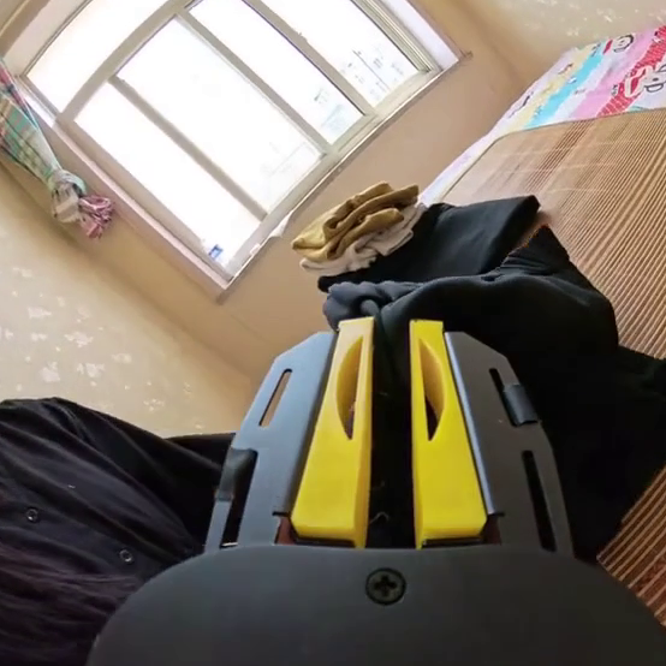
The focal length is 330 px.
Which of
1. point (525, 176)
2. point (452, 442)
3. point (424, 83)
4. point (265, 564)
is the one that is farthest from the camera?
point (424, 83)

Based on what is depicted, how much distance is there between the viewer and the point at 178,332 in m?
1.78

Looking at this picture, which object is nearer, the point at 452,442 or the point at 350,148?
the point at 452,442

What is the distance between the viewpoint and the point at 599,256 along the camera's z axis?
1.414 feet

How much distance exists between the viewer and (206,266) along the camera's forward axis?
179.0 centimetres

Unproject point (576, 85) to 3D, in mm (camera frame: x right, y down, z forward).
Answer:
(862, -932, 823)

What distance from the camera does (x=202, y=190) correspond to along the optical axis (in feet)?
5.82

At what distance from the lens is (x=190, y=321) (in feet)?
6.01

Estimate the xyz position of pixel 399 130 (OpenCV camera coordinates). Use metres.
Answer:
(0.323, -1.078, 1.577)

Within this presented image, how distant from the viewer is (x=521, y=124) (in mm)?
980

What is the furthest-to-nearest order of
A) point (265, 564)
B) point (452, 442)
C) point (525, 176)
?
point (525, 176) > point (452, 442) > point (265, 564)

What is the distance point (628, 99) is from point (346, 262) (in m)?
0.95

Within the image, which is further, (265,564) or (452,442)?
(452,442)

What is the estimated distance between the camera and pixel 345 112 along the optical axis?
1.73 m

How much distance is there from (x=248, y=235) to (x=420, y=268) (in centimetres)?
135.6

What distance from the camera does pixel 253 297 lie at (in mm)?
1804

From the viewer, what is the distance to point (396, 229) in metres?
0.85

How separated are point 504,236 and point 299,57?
178.9 centimetres

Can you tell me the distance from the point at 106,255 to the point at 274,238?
0.99m

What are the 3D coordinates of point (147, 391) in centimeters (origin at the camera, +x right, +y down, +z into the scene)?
(-73.7, 22.6, 123.2)

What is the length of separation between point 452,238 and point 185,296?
150.3cm

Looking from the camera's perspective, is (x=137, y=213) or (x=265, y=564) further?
(x=137, y=213)

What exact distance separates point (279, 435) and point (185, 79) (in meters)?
2.24
